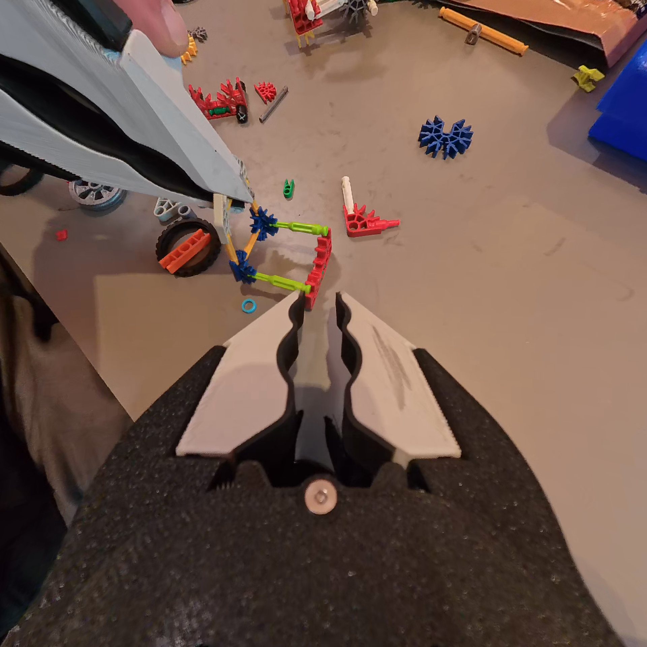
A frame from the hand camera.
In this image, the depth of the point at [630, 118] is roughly 16.3 centimetres.
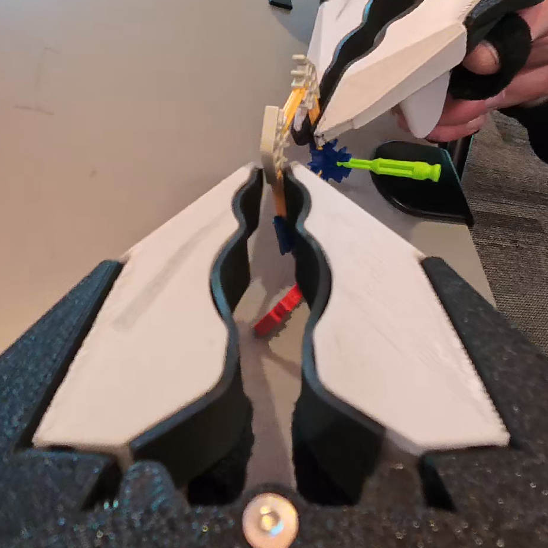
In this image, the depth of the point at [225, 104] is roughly 28.4 centimetres.
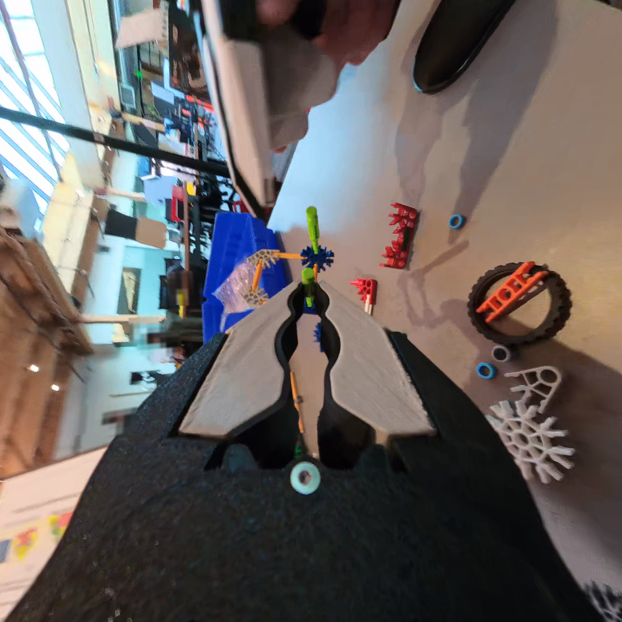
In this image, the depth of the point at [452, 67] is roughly 17.5 centimetres.
